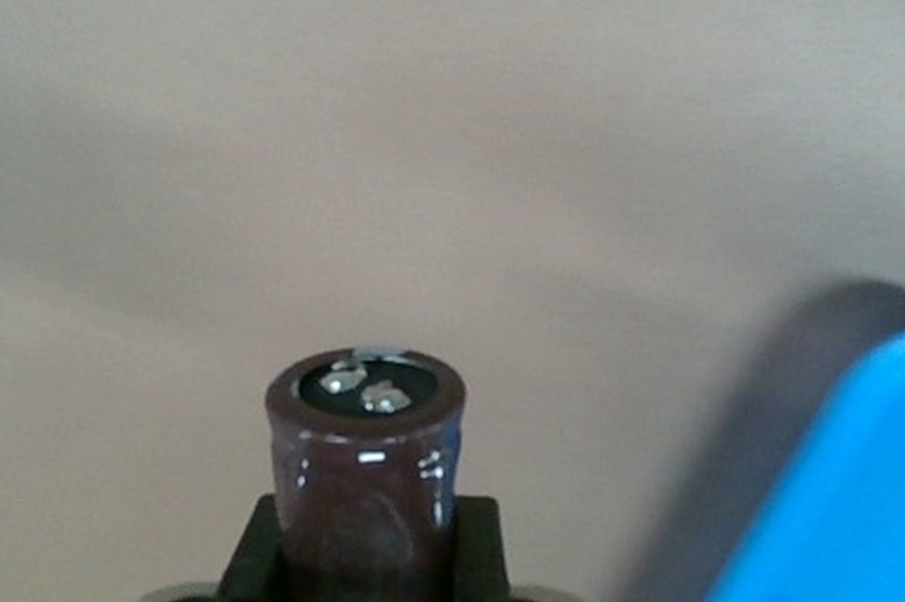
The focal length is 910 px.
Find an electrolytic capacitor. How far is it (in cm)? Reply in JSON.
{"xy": [359, 450], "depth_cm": 12.5}
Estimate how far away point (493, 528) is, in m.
0.150
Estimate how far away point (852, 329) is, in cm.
30.1
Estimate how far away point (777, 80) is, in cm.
27.8
